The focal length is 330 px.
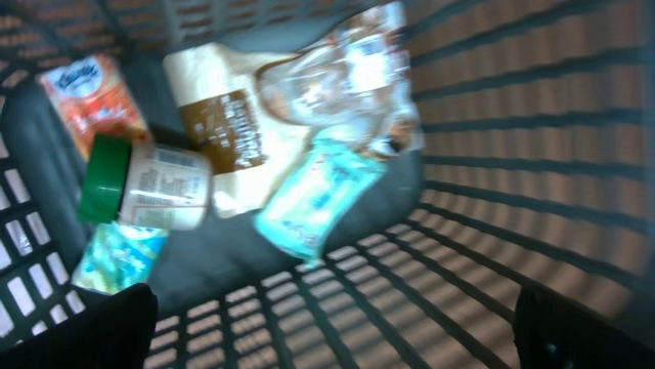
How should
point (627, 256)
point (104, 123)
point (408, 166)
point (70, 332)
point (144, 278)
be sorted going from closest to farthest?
point (70, 332) < point (627, 256) < point (104, 123) < point (144, 278) < point (408, 166)

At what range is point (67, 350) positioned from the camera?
0.06 m

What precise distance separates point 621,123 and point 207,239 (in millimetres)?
334

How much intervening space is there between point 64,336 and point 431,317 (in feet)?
0.72

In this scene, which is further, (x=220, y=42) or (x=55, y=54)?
(x=220, y=42)

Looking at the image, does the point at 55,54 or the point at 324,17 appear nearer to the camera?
the point at 55,54

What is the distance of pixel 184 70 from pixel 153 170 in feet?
0.34

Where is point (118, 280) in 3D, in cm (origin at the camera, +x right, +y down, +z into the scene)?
(-17.6, 7.9, 27.6)

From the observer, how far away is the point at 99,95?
10.10 inches

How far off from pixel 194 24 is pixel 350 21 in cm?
14.9

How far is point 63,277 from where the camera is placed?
268 mm

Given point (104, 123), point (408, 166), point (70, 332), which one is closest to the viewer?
point (70, 332)

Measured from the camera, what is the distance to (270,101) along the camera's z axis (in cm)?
31.2

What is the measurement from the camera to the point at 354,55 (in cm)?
32.6

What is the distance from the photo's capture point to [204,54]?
0.29m

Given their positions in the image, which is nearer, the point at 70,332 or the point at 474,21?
the point at 70,332

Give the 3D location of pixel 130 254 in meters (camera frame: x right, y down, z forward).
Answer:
(-0.166, 0.058, 0.276)

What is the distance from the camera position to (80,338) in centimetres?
6.7

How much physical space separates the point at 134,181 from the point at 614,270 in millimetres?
325

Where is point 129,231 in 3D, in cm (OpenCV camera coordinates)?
(-16.4, 3.8, 27.2)

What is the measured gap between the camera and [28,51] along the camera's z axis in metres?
0.22

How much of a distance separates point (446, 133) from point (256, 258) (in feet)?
0.76

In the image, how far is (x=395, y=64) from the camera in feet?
1.12
